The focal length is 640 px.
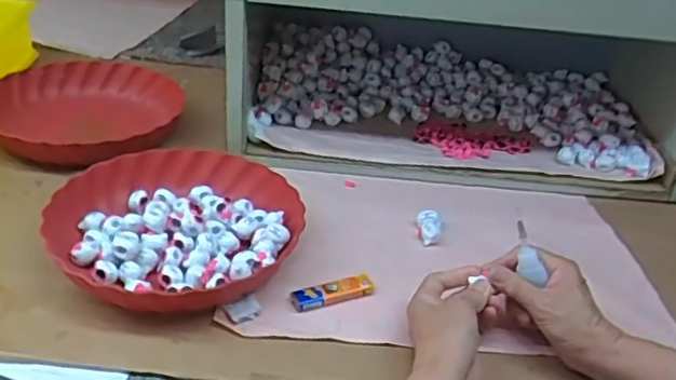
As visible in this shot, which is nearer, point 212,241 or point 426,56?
point 212,241

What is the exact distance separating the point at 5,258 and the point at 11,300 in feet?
0.227

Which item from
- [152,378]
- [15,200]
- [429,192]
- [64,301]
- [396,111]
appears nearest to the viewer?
[152,378]

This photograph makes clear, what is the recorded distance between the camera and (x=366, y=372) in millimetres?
539

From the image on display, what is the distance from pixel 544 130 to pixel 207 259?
54.4cm

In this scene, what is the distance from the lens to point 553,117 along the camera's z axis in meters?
0.934

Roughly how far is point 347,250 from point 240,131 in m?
0.234

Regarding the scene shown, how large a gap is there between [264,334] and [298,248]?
10.1cm

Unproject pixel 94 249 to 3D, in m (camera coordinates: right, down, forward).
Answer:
(-0.232, 0.057, 0.609)

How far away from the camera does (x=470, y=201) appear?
2.649ft

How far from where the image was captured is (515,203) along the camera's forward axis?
0.815 meters

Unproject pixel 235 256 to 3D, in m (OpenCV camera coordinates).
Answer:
(-0.099, 0.064, 0.621)

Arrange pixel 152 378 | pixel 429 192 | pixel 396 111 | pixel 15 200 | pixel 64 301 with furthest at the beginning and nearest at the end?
pixel 396 111 > pixel 429 192 > pixel 15 200 > pixel 64 301 > pixel 152 378

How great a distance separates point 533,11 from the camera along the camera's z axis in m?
0.696

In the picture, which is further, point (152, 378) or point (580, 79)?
point (580, 79)

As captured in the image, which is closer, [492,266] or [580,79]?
[492,266]

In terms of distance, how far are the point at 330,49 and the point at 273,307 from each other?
528 mm

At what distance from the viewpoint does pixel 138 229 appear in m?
0.640

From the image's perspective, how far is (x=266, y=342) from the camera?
0.556 m

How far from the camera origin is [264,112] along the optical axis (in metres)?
0.861

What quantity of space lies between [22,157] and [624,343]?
668 millimetres

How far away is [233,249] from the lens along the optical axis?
646mm

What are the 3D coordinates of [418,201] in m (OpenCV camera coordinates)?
(0.099, 0.014, 0.788)
